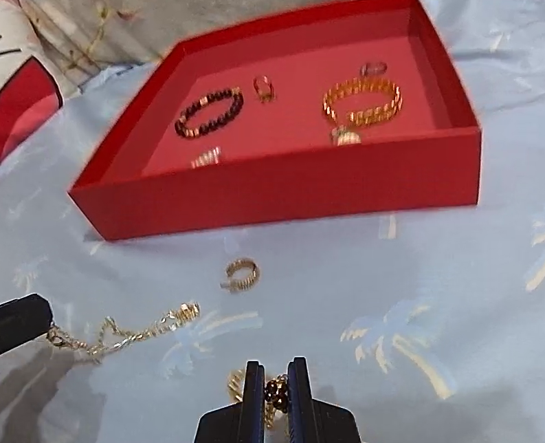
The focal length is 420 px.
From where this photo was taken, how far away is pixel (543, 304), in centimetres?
15.3
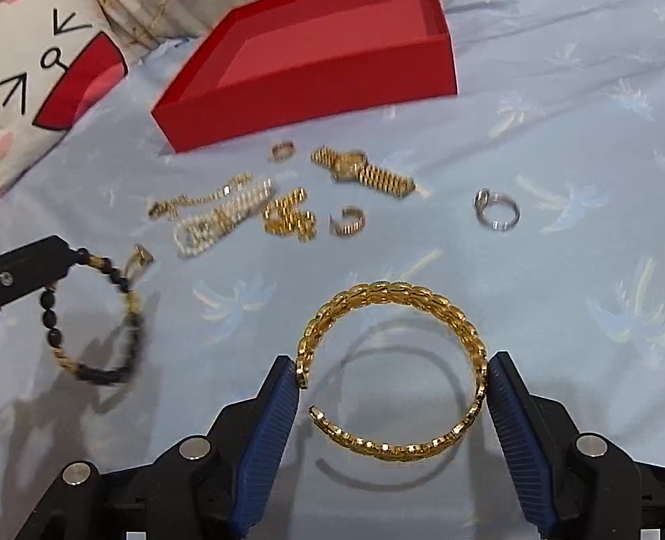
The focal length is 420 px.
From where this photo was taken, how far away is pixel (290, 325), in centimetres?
18.8
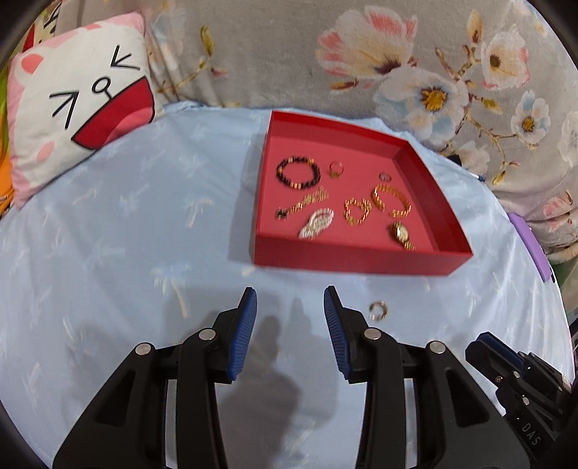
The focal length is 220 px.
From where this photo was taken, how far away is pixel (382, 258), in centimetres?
18.4
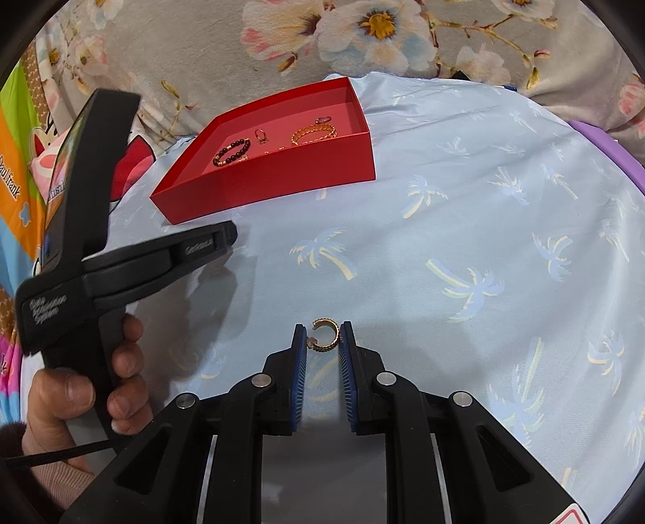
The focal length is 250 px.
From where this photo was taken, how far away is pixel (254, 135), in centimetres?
35.2
